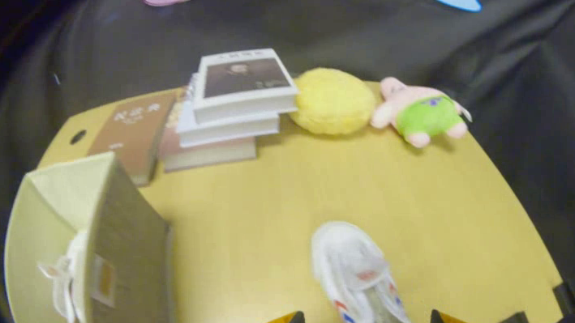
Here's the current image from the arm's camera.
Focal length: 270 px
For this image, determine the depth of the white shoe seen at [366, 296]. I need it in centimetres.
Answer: 22.3
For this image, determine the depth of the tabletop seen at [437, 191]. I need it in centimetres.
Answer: 42.0
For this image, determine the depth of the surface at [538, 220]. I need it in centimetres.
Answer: 63.6
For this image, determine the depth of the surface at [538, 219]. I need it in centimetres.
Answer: 63.7
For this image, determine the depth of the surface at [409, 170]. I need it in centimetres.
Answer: 46.1
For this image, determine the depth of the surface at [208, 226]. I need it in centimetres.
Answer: 37.4
